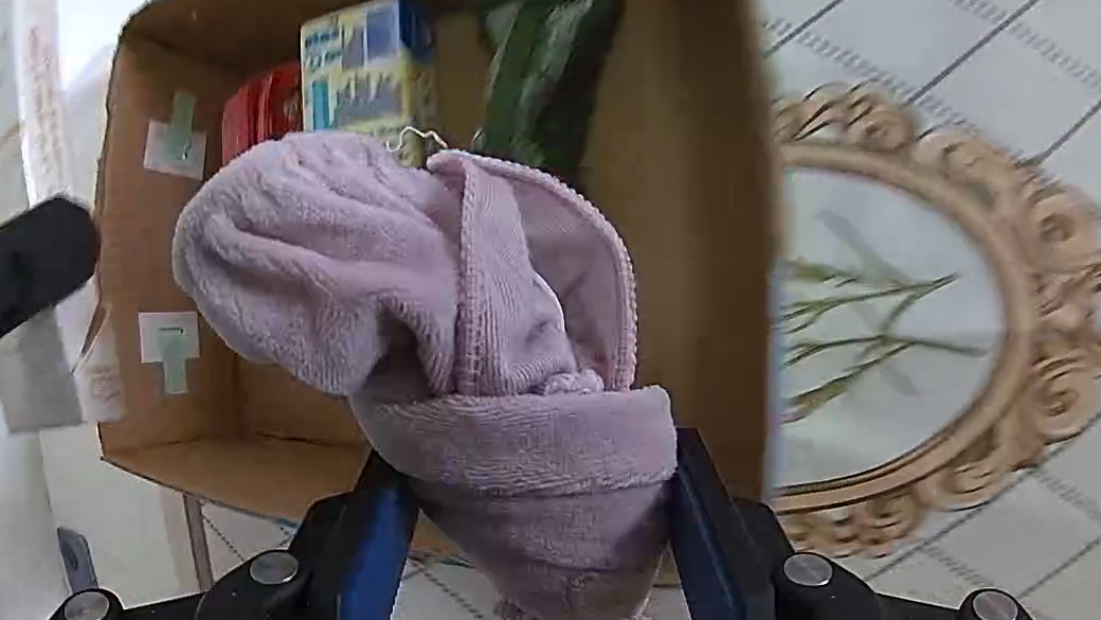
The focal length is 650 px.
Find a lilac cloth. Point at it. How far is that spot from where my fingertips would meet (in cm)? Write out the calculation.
Where the fingertips would meet: pixel (544, 455), depth ≈ 12.9 cm
Lilac cloth: pixel (464, 295), depth ≈ 10.1 cm
Ahead = object depth − fingertip depth = 10.1 − 12.9 = -2.8 cm
Right of the fingertips ≈ -1.3 cm
Down from the fingertips ≈ -3.3 cm
Total distance = √(ahead² + right² + down²) = √((-2.8)² + (-1.3)² + (-3.3)²) = 4.5 cm
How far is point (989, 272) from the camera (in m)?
0.233
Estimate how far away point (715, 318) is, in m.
0.272
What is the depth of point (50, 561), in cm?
54.6
